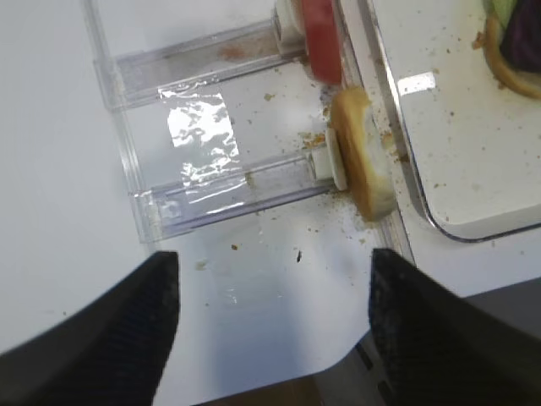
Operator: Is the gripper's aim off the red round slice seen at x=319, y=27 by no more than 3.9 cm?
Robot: Nope.
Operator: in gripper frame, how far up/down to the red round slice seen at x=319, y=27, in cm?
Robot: 6.6 up
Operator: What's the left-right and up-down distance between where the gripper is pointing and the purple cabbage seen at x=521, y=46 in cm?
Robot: 15.9 to the right; 5.5 up
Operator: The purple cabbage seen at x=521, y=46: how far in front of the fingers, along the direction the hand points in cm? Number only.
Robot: 17.5
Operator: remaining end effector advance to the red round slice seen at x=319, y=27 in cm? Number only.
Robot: 16.4
